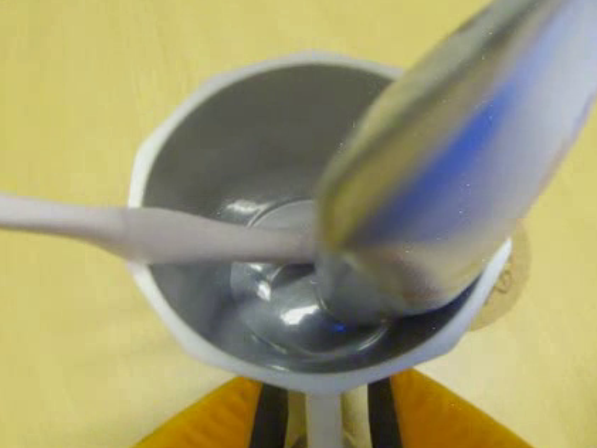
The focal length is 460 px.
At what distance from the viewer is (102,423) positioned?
195 mm

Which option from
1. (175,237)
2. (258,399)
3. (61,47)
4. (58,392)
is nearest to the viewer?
(175,237)

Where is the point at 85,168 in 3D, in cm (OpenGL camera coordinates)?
(-12.6, 3.5, -24.5)

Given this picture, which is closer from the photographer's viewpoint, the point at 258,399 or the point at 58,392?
the point at 258,399

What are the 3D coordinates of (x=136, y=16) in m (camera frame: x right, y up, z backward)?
(-0.126, 0.175, -0.296)

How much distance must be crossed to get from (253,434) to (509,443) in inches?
2.48

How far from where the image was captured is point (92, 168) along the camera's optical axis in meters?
0.245

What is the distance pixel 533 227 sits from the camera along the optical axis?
0.755 ft

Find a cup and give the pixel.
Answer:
(282, 275)

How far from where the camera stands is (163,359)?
210 millimetres

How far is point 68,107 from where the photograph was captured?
0.263m

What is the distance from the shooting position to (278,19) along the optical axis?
290 millimetres

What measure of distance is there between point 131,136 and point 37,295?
0.119m

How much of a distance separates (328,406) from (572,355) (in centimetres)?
17.0

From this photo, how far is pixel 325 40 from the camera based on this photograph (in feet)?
0.925

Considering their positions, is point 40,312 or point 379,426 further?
point 40,312

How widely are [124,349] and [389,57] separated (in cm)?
25.5

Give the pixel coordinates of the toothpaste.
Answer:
(467, 121)

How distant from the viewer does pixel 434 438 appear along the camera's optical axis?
0.313 feet
